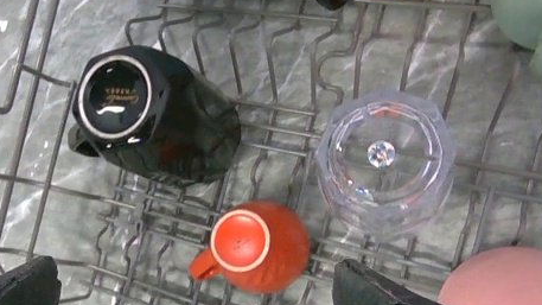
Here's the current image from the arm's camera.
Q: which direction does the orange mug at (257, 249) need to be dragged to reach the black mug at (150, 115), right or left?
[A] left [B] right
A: A
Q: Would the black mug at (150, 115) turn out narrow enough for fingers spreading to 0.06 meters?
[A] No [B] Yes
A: A
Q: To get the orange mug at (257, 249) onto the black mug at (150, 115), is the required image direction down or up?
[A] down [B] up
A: B
